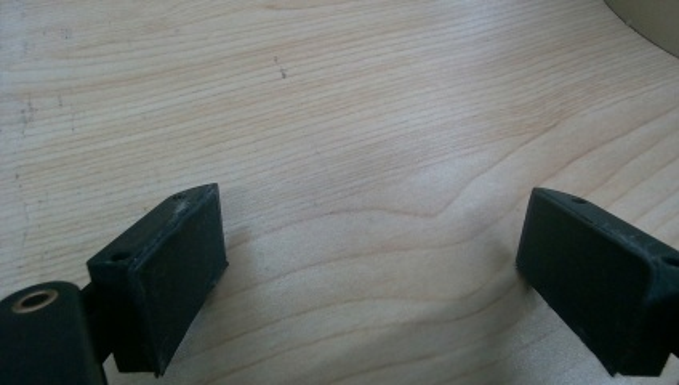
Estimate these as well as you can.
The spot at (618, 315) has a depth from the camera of 6.3 cm.
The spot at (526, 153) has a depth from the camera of 11.8 cm.
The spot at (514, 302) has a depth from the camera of 9.7 cm.
